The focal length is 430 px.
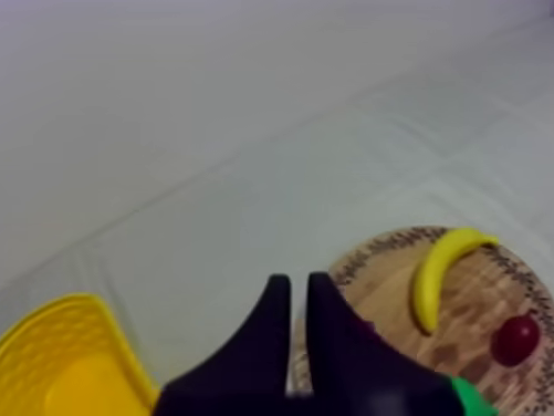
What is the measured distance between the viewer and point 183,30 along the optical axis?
1.791ft

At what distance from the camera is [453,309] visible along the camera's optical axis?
47.5 centimetres

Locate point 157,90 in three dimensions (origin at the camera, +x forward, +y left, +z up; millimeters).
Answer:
(576, 170, 167)

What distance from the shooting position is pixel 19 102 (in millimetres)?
469

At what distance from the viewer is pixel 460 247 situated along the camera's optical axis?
49.9 centimetres

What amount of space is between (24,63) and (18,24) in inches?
2.05

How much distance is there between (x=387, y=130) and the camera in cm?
72.4

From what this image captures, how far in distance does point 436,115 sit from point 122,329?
0.633 m

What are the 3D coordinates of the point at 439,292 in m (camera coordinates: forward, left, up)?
(0.490, -0.198, -0.104)

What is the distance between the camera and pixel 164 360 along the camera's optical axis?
0.494 metres

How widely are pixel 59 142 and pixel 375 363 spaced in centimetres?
57.1

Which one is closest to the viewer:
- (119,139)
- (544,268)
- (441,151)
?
(544,268)

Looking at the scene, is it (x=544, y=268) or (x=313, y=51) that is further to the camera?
(x=313, y=51)

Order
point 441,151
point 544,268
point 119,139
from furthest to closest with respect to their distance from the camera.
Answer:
1. point 441,151
2. point 119,139
3. point 544,268

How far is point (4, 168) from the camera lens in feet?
1.647

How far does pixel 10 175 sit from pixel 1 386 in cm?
28.6

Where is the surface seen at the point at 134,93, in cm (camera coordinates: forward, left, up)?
(56.0, 20.0, 16.0)

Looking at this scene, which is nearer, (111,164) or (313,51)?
(111,164)

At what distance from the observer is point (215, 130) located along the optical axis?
66.9 cm

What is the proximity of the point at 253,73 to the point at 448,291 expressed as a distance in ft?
1.406

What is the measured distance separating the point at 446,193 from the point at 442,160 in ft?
0.237

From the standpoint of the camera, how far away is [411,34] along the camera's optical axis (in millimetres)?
779

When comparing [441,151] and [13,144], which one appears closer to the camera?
[13,144]
